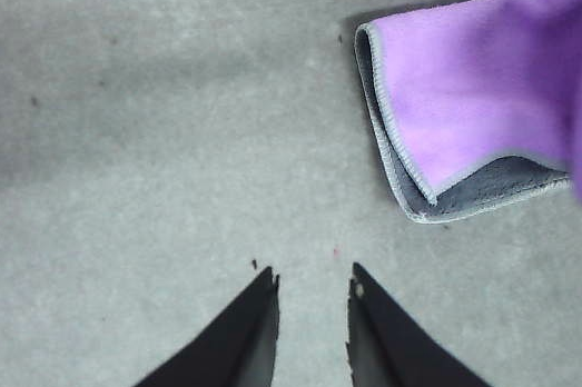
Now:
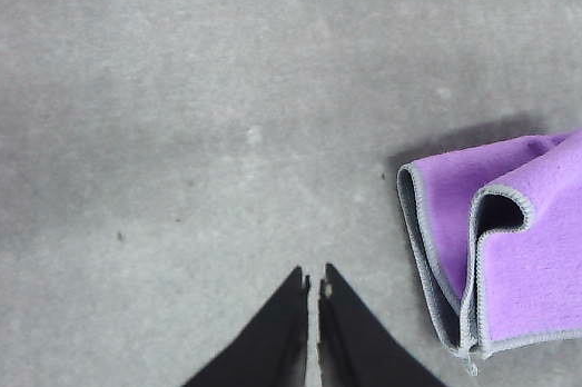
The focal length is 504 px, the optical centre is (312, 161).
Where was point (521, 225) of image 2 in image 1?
moved
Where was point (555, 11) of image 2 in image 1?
out of view
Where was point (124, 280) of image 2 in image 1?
[43, 150]
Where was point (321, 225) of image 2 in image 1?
[269, 92]
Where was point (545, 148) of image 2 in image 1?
[522, 5]
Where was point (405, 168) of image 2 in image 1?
[363, 29]
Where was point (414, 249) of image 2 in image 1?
[372, 119]
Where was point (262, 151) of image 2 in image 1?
[197, 5]
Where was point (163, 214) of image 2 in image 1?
[82, 76]
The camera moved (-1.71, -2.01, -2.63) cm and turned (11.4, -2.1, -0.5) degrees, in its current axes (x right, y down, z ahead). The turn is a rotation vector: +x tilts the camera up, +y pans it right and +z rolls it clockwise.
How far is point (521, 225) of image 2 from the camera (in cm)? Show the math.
Same point in image 1: it moved, so can't triangulate
Estimated depth ≈ 25.3 cm
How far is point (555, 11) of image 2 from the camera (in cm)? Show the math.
Same point in image 1: out of view, so can't triangulate
Estimated depth ≈ 36.4 cm
